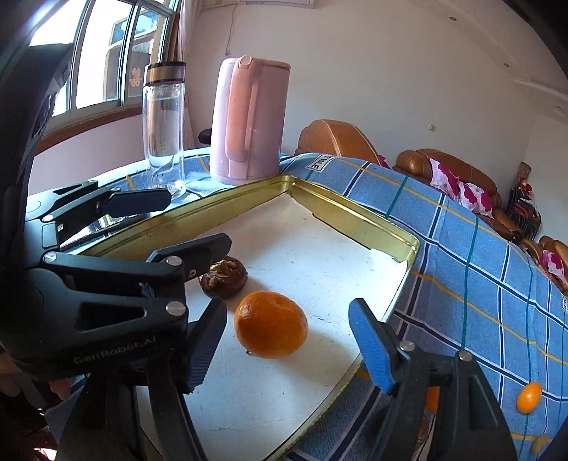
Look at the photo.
Prompt: Find out if point 452,317 is farther than 4 inches from the camera
Response: yes

Prompt: Is point 372,270 less than 20 inches from the camera?
Response: yes

Prompt: Please report the distance between the lens and point 247,404.
Response: 4.2 inches

Prompt: distance from point 452,317 to point 205,121?
Response: 99.4 inches

Prompt: How far does point 440,90 lie from the point of view of this shot?
Response: 65.2 inches

Prompt: Depth of point 205,121 from the viewer?
Response: 77.8 inches

